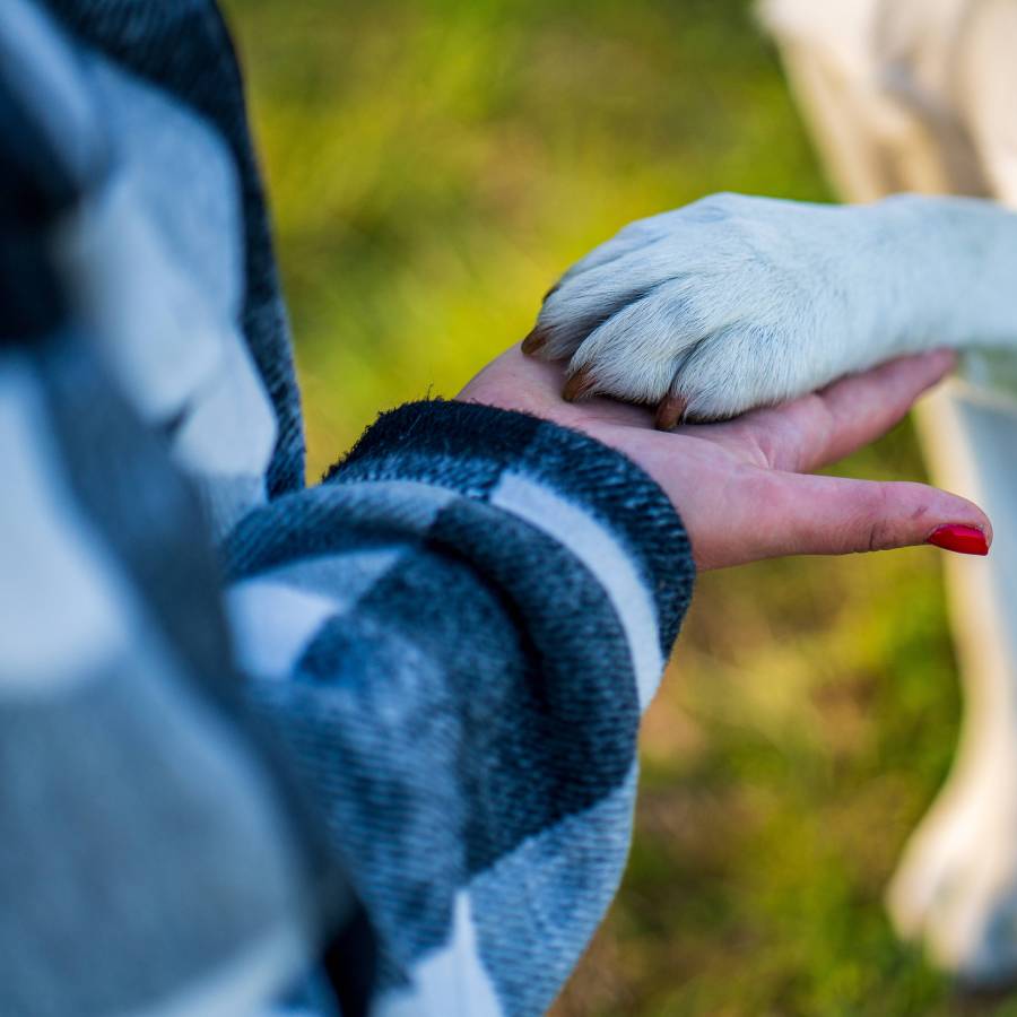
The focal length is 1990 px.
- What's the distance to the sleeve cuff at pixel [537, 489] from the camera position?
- approximately 514 millimetres
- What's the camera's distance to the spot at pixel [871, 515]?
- approximately 562 millimetres
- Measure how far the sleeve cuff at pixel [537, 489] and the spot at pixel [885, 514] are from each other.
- approximately 107 millimetres
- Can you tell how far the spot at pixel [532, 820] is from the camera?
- approximately 511 millimetres
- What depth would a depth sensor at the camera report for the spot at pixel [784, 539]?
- approximately 563 millimetres
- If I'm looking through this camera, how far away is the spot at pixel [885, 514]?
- approximately 562 millimetres
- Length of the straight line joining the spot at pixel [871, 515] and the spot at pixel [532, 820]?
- approximately 131 millimetres
